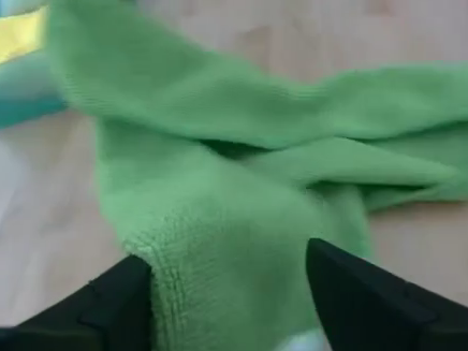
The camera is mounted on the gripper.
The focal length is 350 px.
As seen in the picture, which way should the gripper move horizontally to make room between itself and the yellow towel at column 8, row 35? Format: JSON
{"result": "right"}
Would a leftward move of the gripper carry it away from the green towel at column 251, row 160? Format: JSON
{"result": true}
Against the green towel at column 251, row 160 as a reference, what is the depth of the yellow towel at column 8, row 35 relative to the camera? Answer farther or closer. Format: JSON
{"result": "farther"}
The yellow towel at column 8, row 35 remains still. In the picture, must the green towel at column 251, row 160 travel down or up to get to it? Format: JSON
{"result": "up"}
